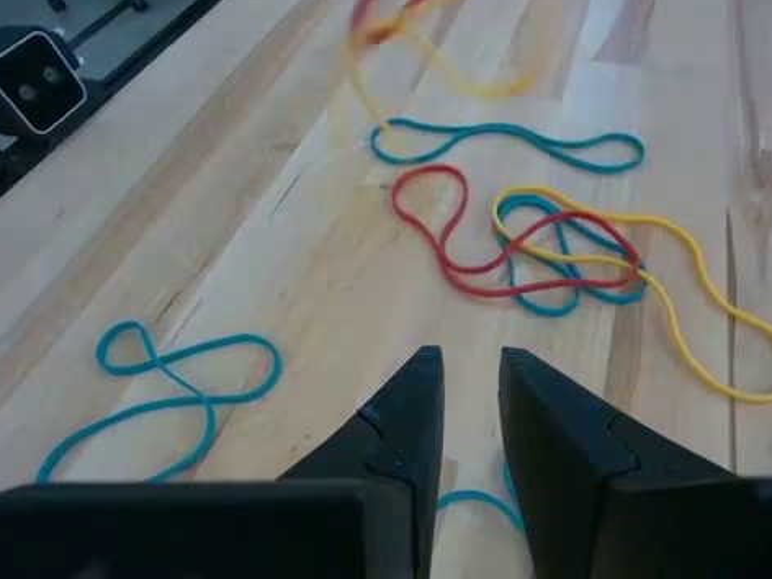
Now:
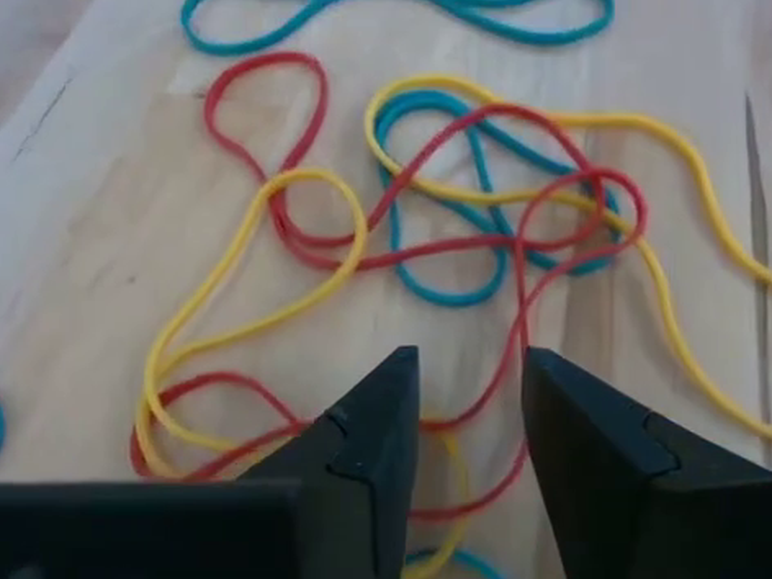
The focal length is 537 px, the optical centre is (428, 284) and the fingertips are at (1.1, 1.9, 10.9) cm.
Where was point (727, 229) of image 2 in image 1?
[711, 286]
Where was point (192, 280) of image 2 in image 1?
[387, 292]
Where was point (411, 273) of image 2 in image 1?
[521, 294]
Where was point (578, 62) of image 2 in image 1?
[621, 184]
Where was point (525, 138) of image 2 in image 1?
[590, 226]
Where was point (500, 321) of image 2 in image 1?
[575, 327]
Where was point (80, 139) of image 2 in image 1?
[312, 207]
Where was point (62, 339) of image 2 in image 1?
[312, 318]
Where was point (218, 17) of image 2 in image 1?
[394, 140]
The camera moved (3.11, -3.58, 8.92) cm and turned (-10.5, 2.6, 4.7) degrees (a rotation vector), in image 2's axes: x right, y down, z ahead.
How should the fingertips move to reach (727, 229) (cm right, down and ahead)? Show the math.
Same point in image 1: (711, 286)
Lens distortion: small
With the camera's turn undone = (711, 286) rotated by (10.5, -2.6, -4.7) degrees = (681, 165)
Disparity in y = 165 − 229 = -64 px
Pixels from centre = 165 − 284 = -119 px
Depth = (focal length × move down − pixels from centre × move ahead) / disparity = (537 × (-3.58) − (-119) × 8.92) / (-64) = (-1922.46 − (-1061.48)) / (-64) = -860.98 / (-64) = 13.5 cm
Right of the camera = (x − centre x) × depth / focal length = (727 − 428) × 13.5 / 537 = 7.5 cm
Down from the camera = (y − centre y) × depth / focal length = (229 − 284) × 13.5 / 537 = -1.4 cm
Offset = (right, down, depth) − fingertips = (7.5, -1.4, 13.5) − (1.1, 1.9, 10.9) = (6.4, -3.3, 2.6) cm
Between the fingers? no
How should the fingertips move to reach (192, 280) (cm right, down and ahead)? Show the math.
Same point in image 1: (387, 292)
Lens distortion: small
With the camera's turn undone = (387, 292) rotated by (10.5, -2.6, -4.7) degrees = (358, 197)
Disparity in x = 358 − 192 = 166 px
Pixels from centre = 358 − 428 = -70 px
Depth = (focal length × move right − pixels from centre × move ahead) / disparity = (537 × 3.11 − (-70) × 8.92) / 166 = (1670.07 − (-624.4)) / 166 = 2294.47 / 166 = 13.8 cm
Right of the camera = (x − centre x) × depth / focal length = (192 − 428) × 13.8 / 537 = -6.1 cm
Down from the camera = (y − centre y) × depth / focal length = (280 − 284) × 13.8 / 537 = -0.1 cm
Offset = (right, down, depth) − fingertips = (-6.1, -0.1, 13.8) − (1.1, 1.9, 10.9) = (-7.2, -2.0, 2.9) cm
Between the fingers? no
